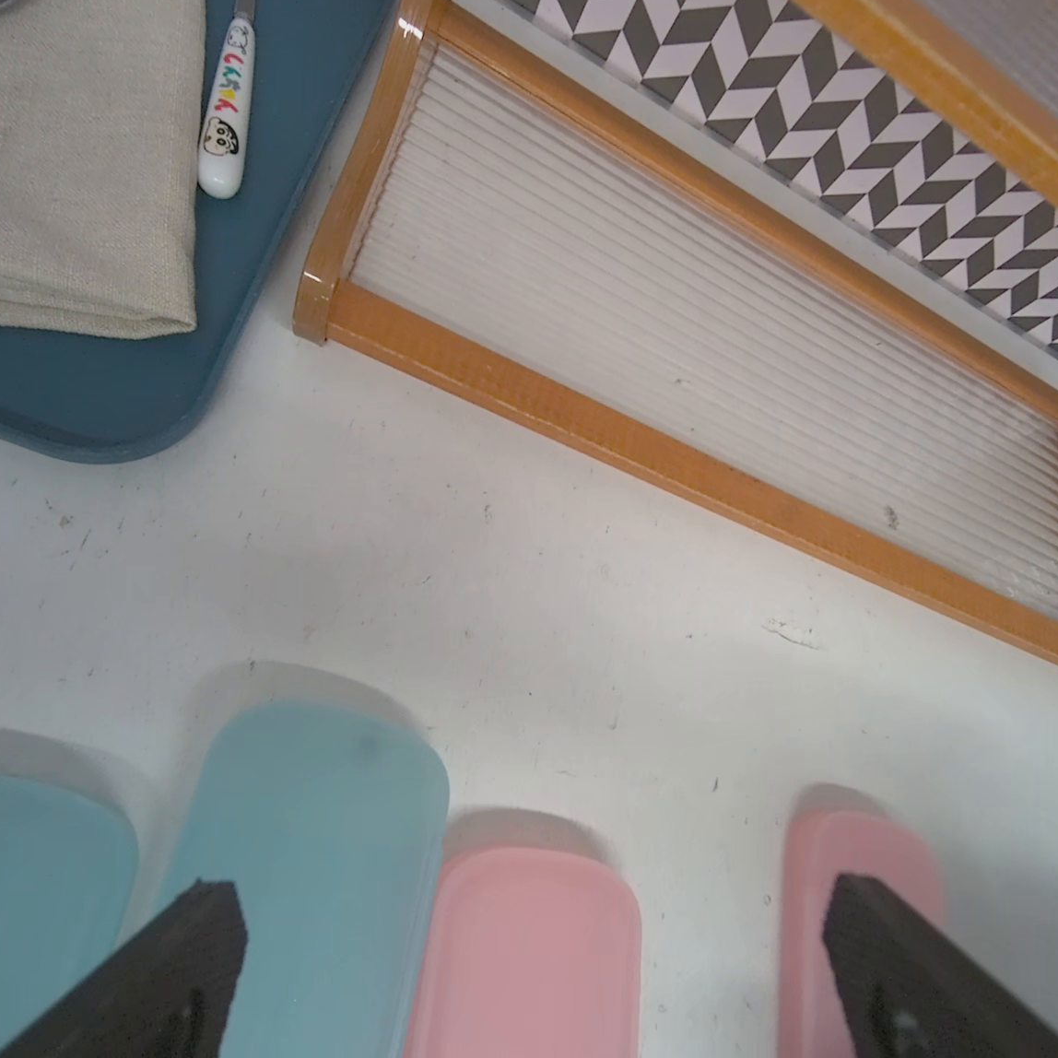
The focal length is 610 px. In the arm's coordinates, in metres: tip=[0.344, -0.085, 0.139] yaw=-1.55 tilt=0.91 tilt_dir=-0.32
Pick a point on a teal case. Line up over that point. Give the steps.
Teal case: pixel (324, 815)
Spot straight below the gripper: (356, 847)
Gap right in the image ≈ -0.011 m
Gap up in the image ≈ 0.009 m
Image right, in the arm's axes = (cos(yaw), sin(yaw)) = (cos(-1.55), sin(-1.55)) = (0.021, -1.000)
Image up, in the arm's axes = (-sin(yaw), cos(yaw)) = (1.000, 0.021)
Move = gap right * image right + gap up * image up = -0.011 * (0.021, -1.000) + 0.009 * (1.000, 0.021) = (0.009, 0.011) m
Goal = tip + move = (0.344, -0.085) + (0.009, 0.011) = (0.353, -0.074) m
Length of the move = sqrt(0.009^2 + 0.011^2) = 0.014 m
Lined up already (within 0.02 m)? 0.014 < 0.02, so yes
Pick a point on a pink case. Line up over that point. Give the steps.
Pink case: pixel (534, 927)
Spot straight below the gripper: (356, 847)
Gap right in the image ≈ 0.063 m
Gap up in the image ≈ -0.025 m
Image right, in the arm's axes = (cos(yaw), sin(yaw)) = (cos(-1.55), sin(-1.55)) = (0.021, -1.000)
Image up, in the arm's axes = (-sin(yaw), cos(yaw)) = (1.000, 0.021)
Move = gap right * image right + gap up * image up = 0.063 * (0.021, -1.000) + (-0.025) * (1.000, 0.021) = (-0.024, -0.064) m
Goal = tip + move = (0.344, -0.085) + (-0.024, -0.064) = (0.320, -0.149) m
Length of the move = sqrt((-0.024)^2 + (-0.064)^2) = 0.068 m
Lined up already (within 0.02 m)? 0.068 >= 0.02, so no
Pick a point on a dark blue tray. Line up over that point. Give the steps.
Dark blue tray: pixel (45, 384)
Spot straight below the gripper: (356, 847)
Gap right in the image ≈ -0.115 m
Gap up in the image ≈ 0.136 m
Image right, in the arm's axes = (cos(yaw), sin(yaw)) = (cos(-1.55), sin(-1.55)) = (0.021, -1.000)
Image up, in the arm's axes = (-sin(yaw), cos(yaw)) = (1.000, 0.021)
Move = gap right * image right + gap up * image up = -0.115 * (0.021, -1.000) + 0.136 * (1.000, 0.021) = (0.134, 0.118) m
Goal = tip + move = (0.344, -0.085) + (0.134, 0.118) = (0.478, 0.033) m
Length of the move = sqrt(0.134^2 + 0.118^2) = 0.179 m
Lined up already (within 0.02 m)? 0.179 >= 0.02, so no
